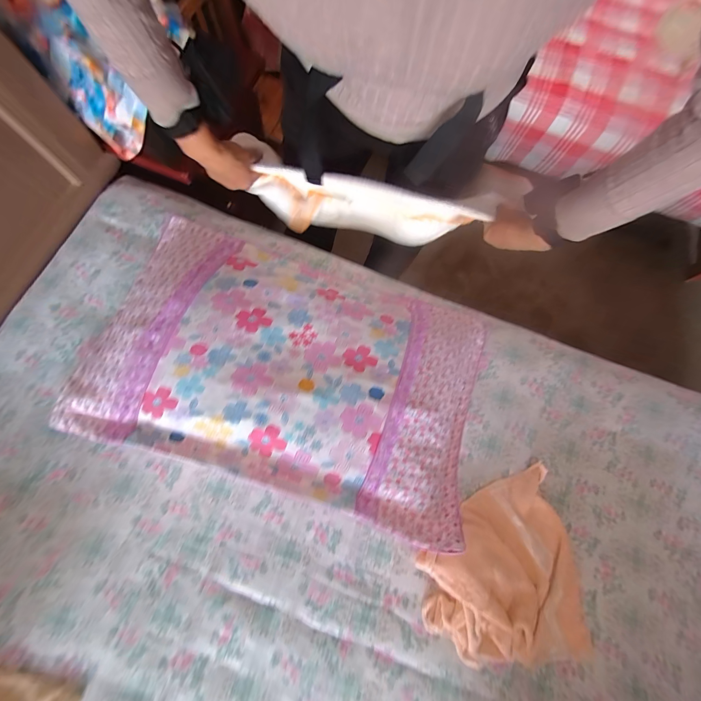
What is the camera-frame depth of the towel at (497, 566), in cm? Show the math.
Edge pixels: (491, 482), (528, 666)
Actual size parallel to the image plane ≈ 31.9 cm
Size in pixels = √((528 − 491)² + (666 − 482)²) = 188 px
Focal length ≈ 300 px
Depth = focal length × actual size / size in pixels = 300 × 31.9 / 188 = 50.9 cm
